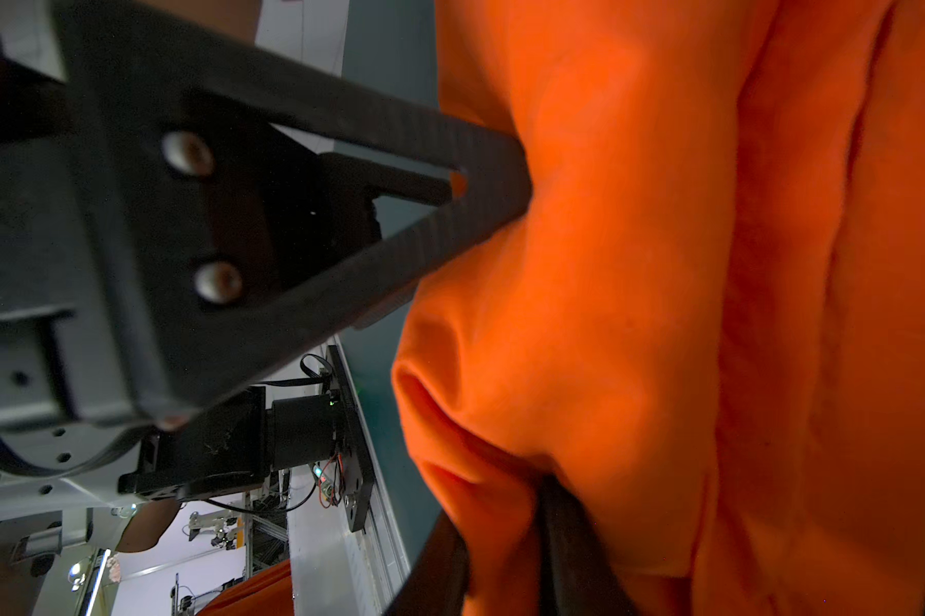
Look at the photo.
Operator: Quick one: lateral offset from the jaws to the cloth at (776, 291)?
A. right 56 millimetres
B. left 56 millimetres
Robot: A
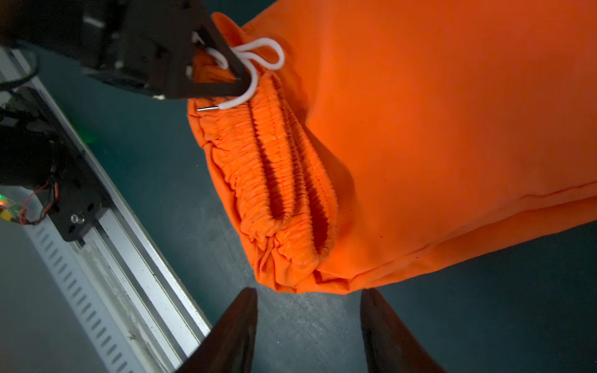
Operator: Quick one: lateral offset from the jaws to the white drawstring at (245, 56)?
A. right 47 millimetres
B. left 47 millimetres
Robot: B
